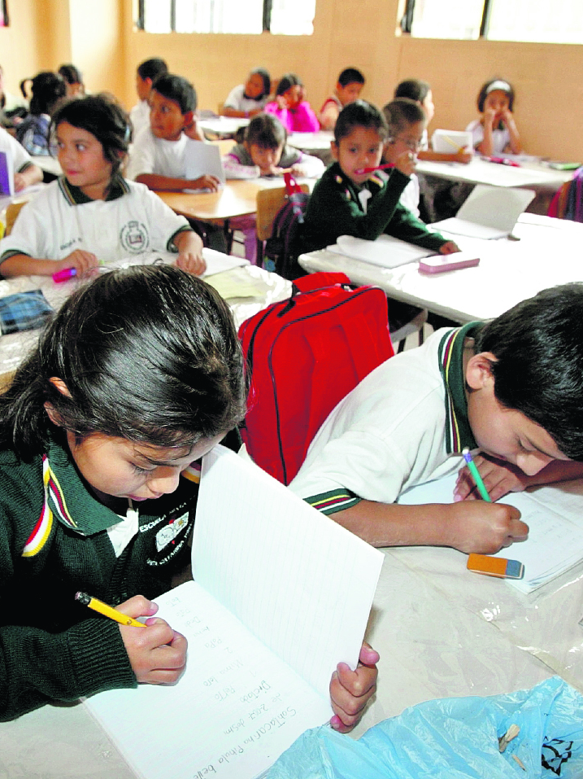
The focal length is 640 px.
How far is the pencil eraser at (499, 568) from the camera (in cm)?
85.8
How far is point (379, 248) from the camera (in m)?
2.16
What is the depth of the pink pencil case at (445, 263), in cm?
201.8
